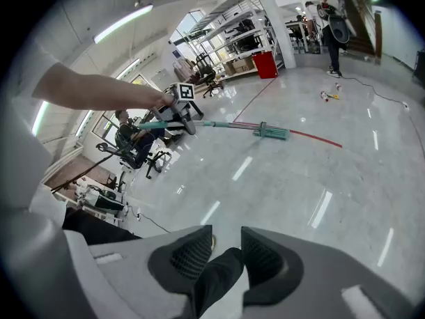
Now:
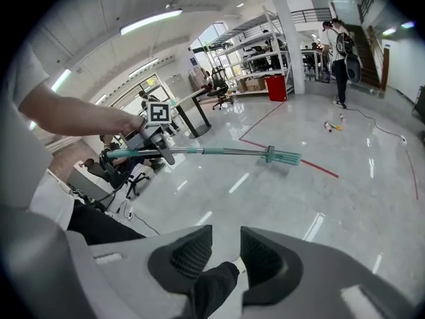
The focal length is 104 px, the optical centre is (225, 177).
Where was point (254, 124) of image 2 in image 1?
[247, 104]
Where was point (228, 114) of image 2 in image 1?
[221, 100]
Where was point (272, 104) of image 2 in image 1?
[263, 82]
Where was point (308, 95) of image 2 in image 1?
[300, 68]
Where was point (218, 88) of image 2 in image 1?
[205, 75]
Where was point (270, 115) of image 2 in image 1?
[263, 93]
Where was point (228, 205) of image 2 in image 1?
[230, 189]
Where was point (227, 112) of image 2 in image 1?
[219, 98]
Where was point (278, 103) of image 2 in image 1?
[269, 80]
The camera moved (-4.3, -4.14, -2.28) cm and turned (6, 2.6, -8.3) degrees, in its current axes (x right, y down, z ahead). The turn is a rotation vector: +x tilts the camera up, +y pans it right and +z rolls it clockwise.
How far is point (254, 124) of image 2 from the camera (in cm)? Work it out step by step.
Same point in image 1: (247, 104)
Lens distortion: too large to triangulate
Depth by eye: about 137.1 cm
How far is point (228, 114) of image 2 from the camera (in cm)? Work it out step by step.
Same point in image 1: (221, 100)
Lens distortion: too large to triangulate
Depth by eye: about 186.0 cm
